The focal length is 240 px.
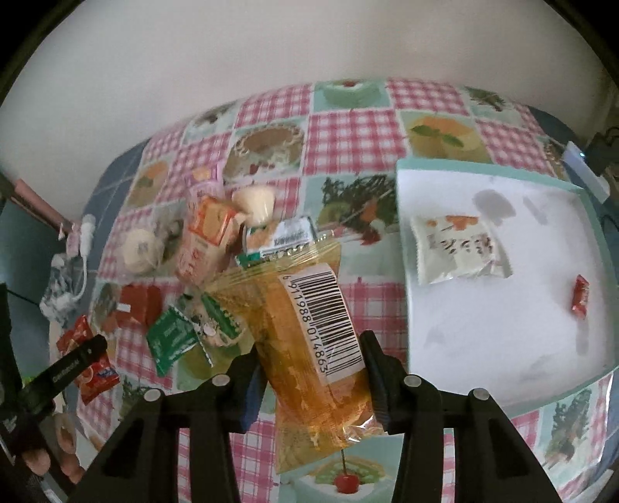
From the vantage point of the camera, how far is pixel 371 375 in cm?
8.6

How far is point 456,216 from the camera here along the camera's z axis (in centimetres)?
17.2

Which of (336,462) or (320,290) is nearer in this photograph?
(320,290)

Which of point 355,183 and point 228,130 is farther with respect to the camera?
point 228,130

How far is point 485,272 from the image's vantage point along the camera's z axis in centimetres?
15.5

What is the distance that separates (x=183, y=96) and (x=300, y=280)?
0.52 m

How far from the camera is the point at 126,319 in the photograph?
0.681 feet

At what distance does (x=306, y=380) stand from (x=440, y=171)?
0.715 feet

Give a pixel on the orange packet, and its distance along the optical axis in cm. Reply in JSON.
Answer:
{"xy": [310, 333], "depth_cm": 9.1}

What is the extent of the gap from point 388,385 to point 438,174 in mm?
209

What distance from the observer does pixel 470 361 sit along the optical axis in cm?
14.8

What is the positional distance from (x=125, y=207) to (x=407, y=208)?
1.500ft

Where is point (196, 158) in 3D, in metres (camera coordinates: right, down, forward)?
(-0.183, -0.179, 0.310)

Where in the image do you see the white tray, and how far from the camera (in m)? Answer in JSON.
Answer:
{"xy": [484, 310], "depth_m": 0.158}

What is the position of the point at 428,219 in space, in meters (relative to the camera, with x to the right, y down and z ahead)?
(0.097, -0.045, 0.182)

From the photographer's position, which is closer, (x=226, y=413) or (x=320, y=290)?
(x=226, y=413)

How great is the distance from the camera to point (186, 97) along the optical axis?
1.131 feet

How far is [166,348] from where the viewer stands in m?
0.18

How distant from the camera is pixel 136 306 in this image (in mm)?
209
